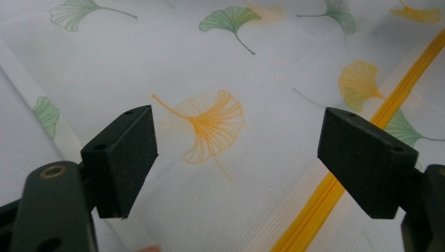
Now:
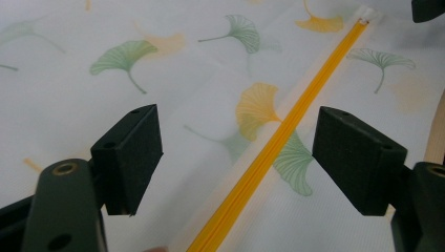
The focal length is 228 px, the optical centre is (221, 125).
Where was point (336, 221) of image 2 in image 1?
out of view
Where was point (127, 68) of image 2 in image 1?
[233, 30]
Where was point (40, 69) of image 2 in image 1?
[156, 21]
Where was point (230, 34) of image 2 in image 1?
[327, 13]
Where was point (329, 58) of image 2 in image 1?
[427, 47]
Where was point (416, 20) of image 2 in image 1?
out of view
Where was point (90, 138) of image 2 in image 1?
[206, 85]
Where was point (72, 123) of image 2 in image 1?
[189, 70]
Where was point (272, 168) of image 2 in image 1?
hidden
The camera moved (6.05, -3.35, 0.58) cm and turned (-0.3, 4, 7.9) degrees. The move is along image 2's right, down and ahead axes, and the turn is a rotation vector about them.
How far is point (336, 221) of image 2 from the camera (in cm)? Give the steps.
In image 1: out of view, so can't triangulate
Estimated depth ~ 13.5 cm
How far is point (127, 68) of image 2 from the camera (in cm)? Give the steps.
In image 1: (233, 30)
Lens distortion: small
Without the rotation = (233, 30) rotated by (0.3, -4, -7.9) degrees = (204, 29)
Parallax in x = 204 - 127 = 77 px
Pixels from centre = 204 - 221 = -17 px
Depth = (focal length * move right - pixels from centre * move ahead) / parallax = (228 * 6.05 - (-17) * 0.58) / 77 = (1379.4 - (-9.86)) / 77 = 1389.26 / 77 = 18.0 cm
